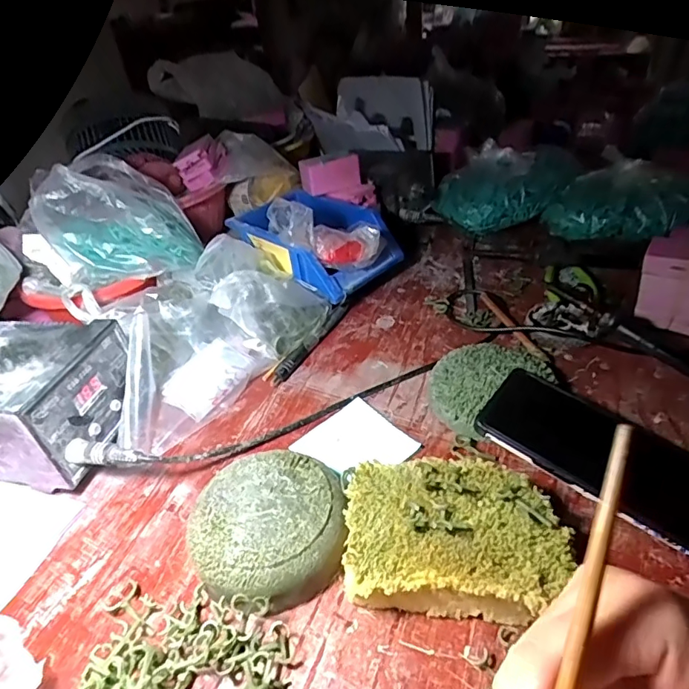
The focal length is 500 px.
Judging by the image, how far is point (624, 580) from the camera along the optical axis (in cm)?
17.8

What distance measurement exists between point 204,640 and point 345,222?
1.590ft

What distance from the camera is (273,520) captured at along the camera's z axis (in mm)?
317

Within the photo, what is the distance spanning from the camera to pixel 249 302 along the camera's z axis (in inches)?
19.10

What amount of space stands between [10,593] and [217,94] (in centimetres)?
80.6

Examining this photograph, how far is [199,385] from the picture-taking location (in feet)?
1.494

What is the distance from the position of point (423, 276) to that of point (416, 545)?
39.2 centimetres

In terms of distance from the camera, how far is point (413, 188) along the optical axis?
708 millimetres

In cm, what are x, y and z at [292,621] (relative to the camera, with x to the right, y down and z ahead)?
(-3.2, 16.8, 30.3)

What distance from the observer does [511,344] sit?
1.637 ft

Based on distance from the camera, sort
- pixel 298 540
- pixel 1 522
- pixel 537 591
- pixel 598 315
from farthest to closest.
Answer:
pixel 598 315
pixel 1 522
pixel 298 540
pixel 537 591

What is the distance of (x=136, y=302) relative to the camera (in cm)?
48.2

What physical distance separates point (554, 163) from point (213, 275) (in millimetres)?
496

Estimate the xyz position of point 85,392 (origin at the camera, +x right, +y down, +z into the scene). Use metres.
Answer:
(-0.205, 0.038, 0.396)

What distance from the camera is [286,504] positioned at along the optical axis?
326 mm

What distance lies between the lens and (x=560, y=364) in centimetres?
46.7

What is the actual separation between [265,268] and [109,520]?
309 millimetres

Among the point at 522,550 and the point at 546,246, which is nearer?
the point at 522,550

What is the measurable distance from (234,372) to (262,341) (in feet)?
0.145

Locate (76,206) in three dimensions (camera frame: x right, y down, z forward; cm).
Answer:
(-26.8, -13.7, 49.9)

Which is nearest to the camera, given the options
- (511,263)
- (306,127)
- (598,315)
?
(598,315)

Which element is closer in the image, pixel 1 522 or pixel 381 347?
pixel 1 522

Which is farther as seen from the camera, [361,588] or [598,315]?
[598,315]
